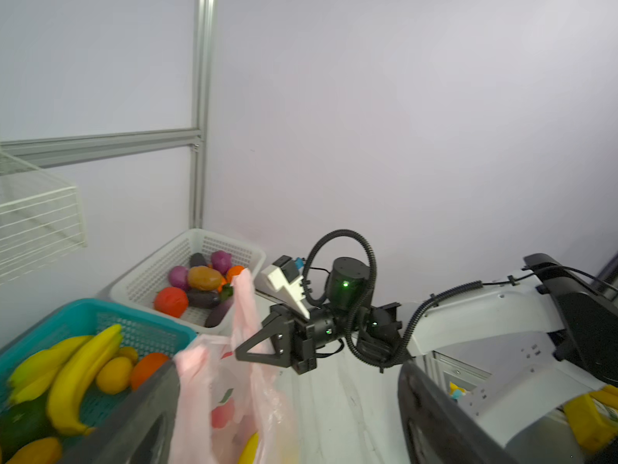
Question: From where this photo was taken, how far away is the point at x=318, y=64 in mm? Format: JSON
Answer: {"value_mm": 592}

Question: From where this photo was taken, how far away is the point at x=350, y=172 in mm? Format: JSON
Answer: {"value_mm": 663}

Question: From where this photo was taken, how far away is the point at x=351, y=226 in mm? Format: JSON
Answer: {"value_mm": 715}

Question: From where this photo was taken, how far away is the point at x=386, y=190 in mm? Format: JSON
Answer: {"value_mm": 656}

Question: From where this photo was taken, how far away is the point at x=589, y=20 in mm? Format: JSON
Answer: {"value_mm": 466}

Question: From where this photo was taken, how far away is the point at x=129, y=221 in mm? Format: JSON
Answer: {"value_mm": 590}

